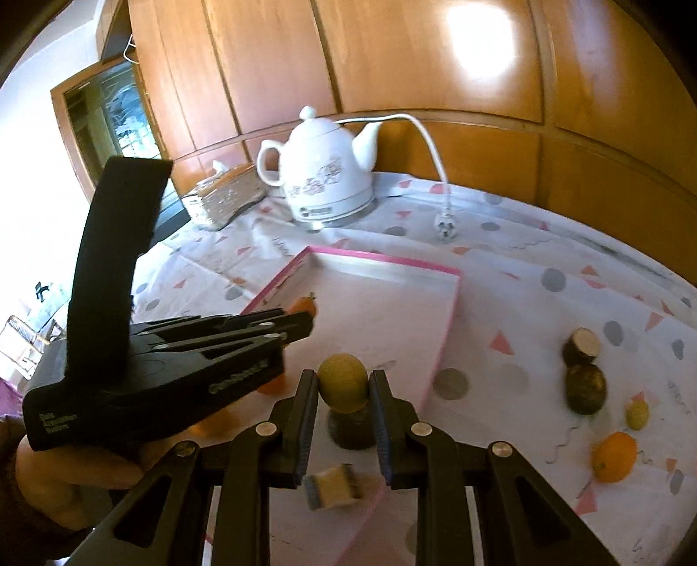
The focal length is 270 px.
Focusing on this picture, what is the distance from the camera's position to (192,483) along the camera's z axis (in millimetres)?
47

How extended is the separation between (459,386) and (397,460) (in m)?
0.143

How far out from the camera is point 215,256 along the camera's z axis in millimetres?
433

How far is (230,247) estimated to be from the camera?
1.466 ft

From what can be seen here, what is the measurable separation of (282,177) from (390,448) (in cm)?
41.4

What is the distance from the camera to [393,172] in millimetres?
479

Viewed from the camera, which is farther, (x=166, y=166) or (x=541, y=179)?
(x=541, y=179)

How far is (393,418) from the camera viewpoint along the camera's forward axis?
0.266 feet

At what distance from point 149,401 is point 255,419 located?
0.490ft

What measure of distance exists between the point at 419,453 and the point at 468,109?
43.7 cm

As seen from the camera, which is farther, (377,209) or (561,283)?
(377,209)

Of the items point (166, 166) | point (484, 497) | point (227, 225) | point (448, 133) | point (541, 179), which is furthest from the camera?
point (227, 225)

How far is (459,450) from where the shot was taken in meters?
0.065

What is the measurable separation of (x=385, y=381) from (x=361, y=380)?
0.50 inches

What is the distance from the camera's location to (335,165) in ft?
1.182

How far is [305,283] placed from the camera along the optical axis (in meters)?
0.312

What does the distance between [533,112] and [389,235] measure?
11.54 inches

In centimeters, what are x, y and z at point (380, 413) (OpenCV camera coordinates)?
(1.1, 4.5, 8.6)

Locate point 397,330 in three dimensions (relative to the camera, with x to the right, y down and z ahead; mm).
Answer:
(44, 42, 235)

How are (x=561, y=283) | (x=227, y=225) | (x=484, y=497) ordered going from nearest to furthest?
(x=484, y=497) < (x=561, y=283) < (x=227, y=225)

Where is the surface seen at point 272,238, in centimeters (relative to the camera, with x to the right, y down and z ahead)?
(-12.0, -7.2, 41.2)

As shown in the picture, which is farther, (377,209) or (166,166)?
(377,209)

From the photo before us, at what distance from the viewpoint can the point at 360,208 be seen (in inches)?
16.53
